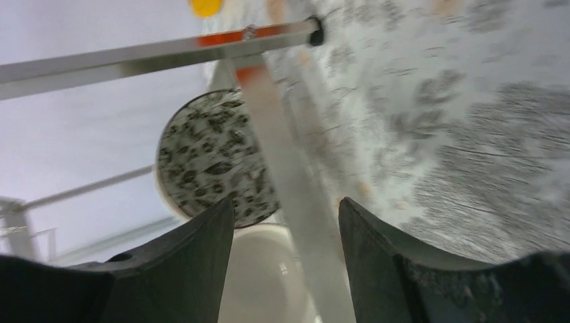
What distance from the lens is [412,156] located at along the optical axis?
19.0 cm

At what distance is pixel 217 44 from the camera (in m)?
0.205

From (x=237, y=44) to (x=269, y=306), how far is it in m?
0.262

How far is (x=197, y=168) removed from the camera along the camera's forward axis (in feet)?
0.878

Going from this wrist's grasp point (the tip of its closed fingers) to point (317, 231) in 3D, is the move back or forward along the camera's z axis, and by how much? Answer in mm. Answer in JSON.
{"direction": "forward", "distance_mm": 66}

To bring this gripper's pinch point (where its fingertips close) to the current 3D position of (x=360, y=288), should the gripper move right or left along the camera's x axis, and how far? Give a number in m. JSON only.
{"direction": "right", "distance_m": 0.027}

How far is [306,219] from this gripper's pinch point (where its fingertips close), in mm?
71

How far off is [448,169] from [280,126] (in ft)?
0.384

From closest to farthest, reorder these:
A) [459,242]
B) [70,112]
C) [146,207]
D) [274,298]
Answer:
[459,242] < [274,298] < [70,112] < [146,207]

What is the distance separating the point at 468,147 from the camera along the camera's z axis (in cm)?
15.5

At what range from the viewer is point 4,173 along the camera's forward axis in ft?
1.969

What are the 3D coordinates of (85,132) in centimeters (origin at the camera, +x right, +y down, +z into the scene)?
(-43.0, -6.9, 61.0)

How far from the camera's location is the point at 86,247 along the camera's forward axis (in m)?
0.946

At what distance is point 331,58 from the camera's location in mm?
234

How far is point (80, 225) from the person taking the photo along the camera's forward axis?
873 millimetres

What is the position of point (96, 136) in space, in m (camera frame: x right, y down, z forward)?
(-0.420, -0.061, 0.632)

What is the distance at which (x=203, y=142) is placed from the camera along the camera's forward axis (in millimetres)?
269

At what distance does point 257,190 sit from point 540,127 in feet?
0.680

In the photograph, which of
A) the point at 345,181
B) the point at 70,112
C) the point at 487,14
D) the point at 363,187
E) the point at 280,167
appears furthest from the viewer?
the point at 70,112

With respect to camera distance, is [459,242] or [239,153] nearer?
[459,242]

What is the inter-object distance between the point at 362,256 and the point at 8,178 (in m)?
0.809

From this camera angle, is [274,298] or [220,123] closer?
[220,123]

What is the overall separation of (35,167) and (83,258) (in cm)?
44.0

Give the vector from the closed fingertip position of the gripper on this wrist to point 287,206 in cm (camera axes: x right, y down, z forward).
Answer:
(0.0, 1.3, 6.5)

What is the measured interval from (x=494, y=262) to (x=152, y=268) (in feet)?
0.581

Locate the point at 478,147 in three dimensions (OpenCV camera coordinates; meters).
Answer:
(0.099, -0.009, 0.150)

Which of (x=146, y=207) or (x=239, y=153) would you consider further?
(x=146, y=207)
